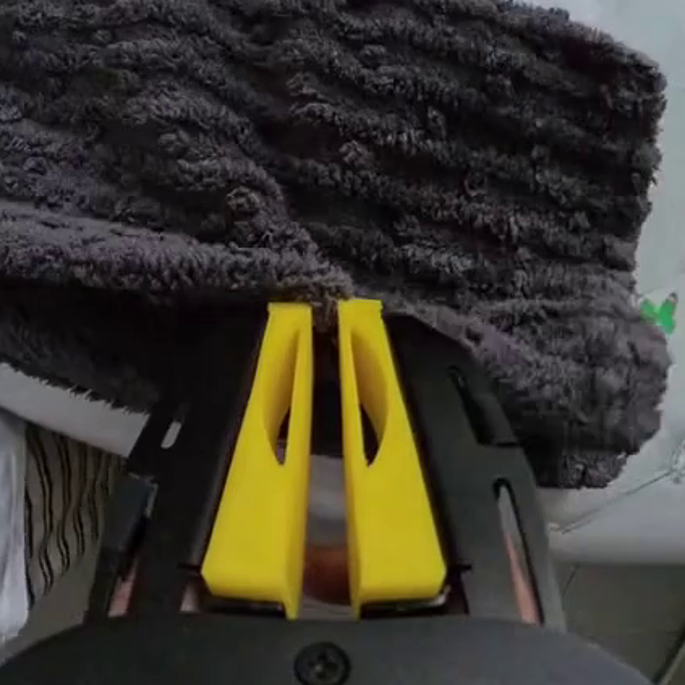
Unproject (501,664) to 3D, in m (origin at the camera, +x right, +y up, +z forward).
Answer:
(0.020, -0.039, 0.046)

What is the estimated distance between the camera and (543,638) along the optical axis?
0.159ft

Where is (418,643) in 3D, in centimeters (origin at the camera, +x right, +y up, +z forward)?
(1.0, -3.7, 4.9)

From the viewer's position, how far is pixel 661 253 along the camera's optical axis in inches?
9.23

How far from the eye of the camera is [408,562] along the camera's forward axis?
0.211 feet

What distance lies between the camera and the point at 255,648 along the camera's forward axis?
0.048 metres

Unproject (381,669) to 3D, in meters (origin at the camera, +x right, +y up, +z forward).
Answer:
(0.005, -0.039, 0.047)

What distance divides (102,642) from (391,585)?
4.1 centimetres

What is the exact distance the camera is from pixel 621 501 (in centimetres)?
24.0

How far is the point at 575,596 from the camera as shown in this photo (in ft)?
3.364

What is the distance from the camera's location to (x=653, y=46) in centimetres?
22.7

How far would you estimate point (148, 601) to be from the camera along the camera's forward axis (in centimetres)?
5.7

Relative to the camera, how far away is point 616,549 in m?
0.247
